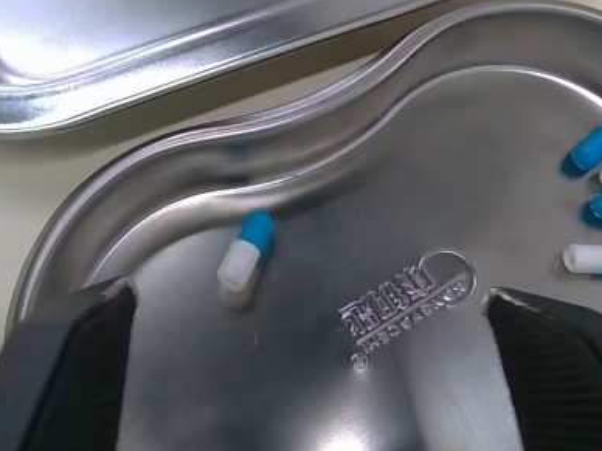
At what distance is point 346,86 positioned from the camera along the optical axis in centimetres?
14.5

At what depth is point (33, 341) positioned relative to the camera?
70mm

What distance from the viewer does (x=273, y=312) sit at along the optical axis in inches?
5.83

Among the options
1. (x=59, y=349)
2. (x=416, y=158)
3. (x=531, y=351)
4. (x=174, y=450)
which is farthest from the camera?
(x=416, y=158)

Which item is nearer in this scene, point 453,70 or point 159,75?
point 159,75

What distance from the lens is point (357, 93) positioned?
5.68 inches

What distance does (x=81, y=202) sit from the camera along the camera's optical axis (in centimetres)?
13.0

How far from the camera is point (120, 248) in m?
0.144

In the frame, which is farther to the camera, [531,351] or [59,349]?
[531,351]

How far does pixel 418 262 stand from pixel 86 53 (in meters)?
0.109

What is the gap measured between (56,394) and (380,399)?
3.73 inches

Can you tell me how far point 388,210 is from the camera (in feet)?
0.524

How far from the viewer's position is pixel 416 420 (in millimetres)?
142

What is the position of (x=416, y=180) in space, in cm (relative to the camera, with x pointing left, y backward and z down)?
(-3.0, -16.3, -1.2)

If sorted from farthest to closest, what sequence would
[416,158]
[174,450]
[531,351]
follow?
1. [416,158]
2. [174,450]
3. [531,351]

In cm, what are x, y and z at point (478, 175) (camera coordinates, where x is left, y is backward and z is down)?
(-4.7, -16.5, -1.3)

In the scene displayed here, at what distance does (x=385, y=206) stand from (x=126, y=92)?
2.78 inches

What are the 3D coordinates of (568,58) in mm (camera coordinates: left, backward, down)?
(-72, -169, -45)

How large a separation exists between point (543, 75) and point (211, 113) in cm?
9.3

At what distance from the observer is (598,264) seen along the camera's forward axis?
153 mm

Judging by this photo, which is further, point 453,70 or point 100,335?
point 453,70

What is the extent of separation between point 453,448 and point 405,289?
0.040 metres

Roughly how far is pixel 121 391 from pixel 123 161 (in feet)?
0.203
